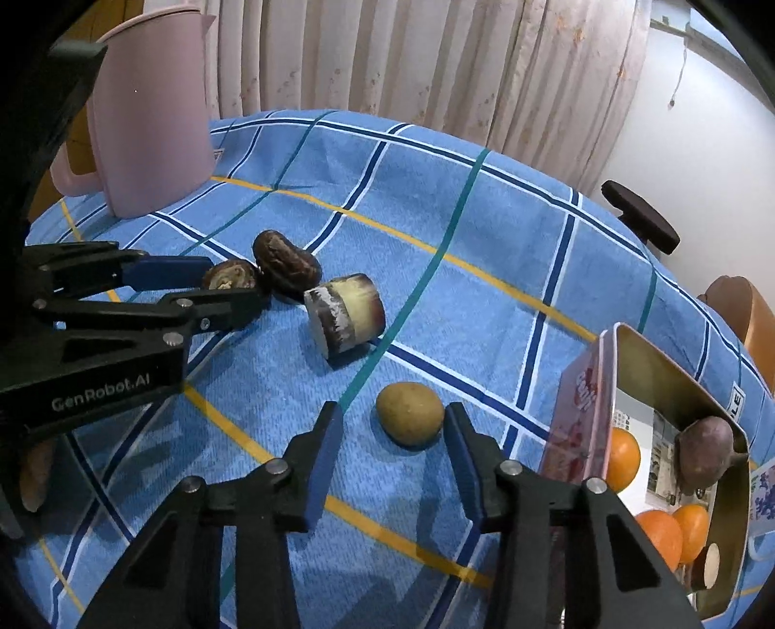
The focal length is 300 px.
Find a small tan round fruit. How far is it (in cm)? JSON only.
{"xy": [410, 420], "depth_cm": 11.1}
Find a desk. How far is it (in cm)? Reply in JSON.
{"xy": [485, 270], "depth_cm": 18.5}
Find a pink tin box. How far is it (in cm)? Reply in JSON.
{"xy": [581, 411], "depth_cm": 11.2}
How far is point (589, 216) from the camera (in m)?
0.17
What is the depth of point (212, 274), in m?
0.14
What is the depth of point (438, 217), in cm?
19.4
